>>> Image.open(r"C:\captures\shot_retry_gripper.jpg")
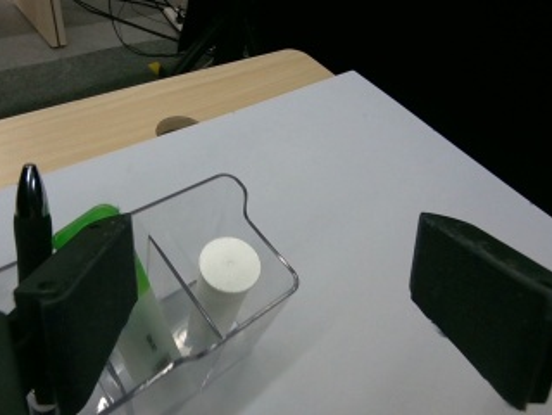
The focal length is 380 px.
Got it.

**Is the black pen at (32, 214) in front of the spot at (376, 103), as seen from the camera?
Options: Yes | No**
Yes

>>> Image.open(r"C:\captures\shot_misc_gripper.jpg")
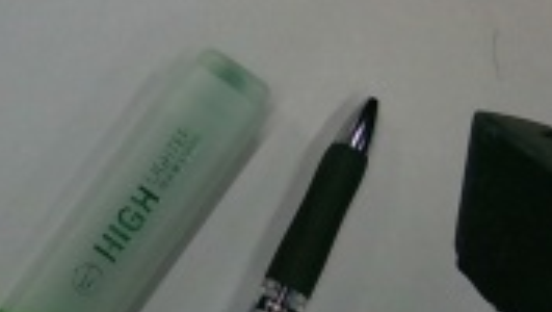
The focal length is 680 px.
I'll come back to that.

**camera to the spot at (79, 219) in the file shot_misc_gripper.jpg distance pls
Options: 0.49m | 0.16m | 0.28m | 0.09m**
0.16m

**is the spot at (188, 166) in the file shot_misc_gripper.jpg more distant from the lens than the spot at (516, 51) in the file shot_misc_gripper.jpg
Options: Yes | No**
No

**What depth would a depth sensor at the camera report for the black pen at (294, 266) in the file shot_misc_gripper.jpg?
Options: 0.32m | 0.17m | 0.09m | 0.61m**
0.17m

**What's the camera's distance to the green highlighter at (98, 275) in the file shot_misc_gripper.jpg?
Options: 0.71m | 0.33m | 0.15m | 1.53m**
0.15m

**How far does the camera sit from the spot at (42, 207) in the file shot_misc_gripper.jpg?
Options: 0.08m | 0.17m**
0.17m

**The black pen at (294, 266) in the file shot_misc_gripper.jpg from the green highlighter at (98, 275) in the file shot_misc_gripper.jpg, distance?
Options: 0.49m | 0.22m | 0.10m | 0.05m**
0.05m

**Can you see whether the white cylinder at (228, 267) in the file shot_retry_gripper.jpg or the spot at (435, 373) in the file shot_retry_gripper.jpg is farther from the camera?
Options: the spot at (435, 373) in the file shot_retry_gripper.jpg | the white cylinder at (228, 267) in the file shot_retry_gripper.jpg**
the spot at (435, 373) in the file shot_retry_gripper.jpg

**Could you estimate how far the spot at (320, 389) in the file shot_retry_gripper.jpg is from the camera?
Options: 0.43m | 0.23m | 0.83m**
0.23m

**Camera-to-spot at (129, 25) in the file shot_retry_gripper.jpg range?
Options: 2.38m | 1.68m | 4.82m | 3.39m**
1.68m

